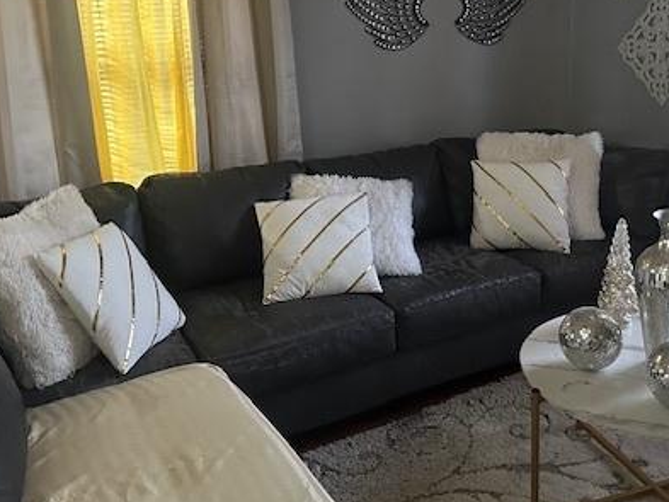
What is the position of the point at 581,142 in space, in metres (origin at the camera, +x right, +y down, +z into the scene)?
(1.08, -0.48, 3.00)

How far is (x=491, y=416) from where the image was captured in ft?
8.18

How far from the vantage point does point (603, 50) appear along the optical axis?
349 centimetres

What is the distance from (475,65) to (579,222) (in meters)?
1.04

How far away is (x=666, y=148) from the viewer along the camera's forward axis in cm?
325

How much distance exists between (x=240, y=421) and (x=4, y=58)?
5.24 feet

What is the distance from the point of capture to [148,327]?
2.20 m

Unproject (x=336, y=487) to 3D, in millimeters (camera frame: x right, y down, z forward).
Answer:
(11, 707, 2206)

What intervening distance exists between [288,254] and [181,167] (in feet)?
2.25

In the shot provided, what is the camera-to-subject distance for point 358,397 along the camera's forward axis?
2457 millimetres

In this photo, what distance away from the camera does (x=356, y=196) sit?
2.65 metres

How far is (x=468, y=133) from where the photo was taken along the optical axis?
3.58 meters

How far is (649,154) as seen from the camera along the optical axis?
9.79 ft

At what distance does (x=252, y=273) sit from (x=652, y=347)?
148 cm

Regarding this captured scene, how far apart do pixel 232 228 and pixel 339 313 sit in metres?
0.58

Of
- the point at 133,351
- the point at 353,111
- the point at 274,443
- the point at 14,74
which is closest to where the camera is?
the point at 274,443

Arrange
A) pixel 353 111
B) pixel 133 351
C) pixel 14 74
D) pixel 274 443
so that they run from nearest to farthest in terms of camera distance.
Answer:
pixel 274 443, pixel 133 351, pixel 14 74, pixel 353 111

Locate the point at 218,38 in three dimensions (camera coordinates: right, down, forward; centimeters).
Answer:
(-45, -84, 279)

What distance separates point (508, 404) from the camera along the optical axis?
2.55 meters

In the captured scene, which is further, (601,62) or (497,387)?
(601,62)

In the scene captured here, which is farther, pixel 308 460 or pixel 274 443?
pixel 308 460

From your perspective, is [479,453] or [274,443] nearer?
[274,443]

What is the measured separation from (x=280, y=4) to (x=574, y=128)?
6.04 feet
